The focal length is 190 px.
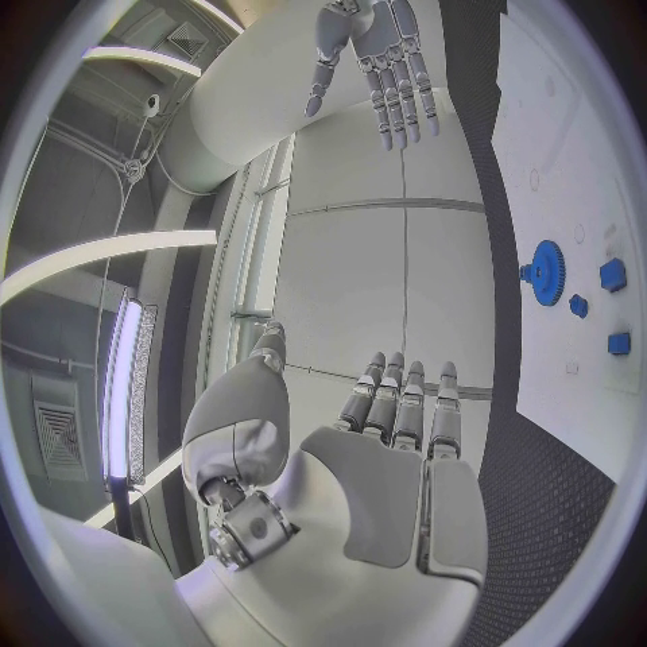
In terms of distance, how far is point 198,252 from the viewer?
1.521 m

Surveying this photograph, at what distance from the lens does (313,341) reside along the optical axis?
1083 mm

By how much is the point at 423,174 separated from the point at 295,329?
1165mm

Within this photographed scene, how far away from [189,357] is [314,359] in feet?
3.930

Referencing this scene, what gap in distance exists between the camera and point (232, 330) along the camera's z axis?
1.618 meters

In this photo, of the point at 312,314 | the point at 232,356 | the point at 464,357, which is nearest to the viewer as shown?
the point at 464,357

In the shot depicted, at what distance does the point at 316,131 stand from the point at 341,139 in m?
0.312

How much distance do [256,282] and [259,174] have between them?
1184 mm

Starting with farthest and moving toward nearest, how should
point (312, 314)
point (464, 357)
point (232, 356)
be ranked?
point (232, 356) → point (312, 314) → point (464, 357)

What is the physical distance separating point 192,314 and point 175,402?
0.668m

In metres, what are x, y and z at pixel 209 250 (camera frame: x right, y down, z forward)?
(-1.119, -0.570, 1.482)

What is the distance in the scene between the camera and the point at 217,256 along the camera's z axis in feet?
4.902

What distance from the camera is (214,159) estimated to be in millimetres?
1160

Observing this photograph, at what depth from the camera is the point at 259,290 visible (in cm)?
165.3

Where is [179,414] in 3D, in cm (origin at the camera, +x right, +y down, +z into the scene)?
(-135.6, 66.2, 129.1)

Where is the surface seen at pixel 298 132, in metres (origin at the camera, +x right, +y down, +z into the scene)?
(-0.269, -1.442, 1.352)

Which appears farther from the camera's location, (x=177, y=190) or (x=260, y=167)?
(x=260, y=167)

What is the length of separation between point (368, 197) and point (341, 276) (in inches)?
18.55

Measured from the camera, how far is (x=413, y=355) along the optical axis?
2.918 ft

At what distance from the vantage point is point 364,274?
102.4cm

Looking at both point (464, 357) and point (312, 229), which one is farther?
point (312, 229)

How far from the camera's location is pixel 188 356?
4.495 ft

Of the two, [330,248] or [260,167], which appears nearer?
[330,248]
